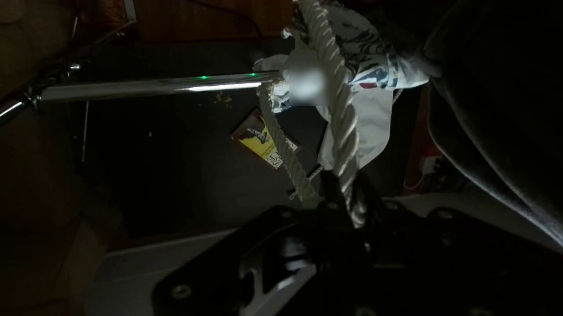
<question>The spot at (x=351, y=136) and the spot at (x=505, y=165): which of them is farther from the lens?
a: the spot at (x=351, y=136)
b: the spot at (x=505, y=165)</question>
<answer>b: the spot at (x=505, y=165)</answer>
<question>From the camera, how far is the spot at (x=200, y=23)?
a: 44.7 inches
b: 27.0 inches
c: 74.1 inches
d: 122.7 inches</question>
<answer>a: 44.7 inches</answer>
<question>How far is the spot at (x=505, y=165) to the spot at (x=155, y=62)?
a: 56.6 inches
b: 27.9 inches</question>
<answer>b: 27.9 inches</answer>
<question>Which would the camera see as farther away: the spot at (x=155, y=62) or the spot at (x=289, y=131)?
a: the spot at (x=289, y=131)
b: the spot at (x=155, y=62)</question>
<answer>a: the spot at (x=289, y=131)</answer>
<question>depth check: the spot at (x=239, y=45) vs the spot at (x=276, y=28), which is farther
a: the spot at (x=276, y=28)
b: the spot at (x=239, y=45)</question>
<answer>a: the spot at (x=276, y=28)</answer>
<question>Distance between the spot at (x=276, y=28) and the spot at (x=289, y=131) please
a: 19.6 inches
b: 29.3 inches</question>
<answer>a: 19.6 inches</answer>
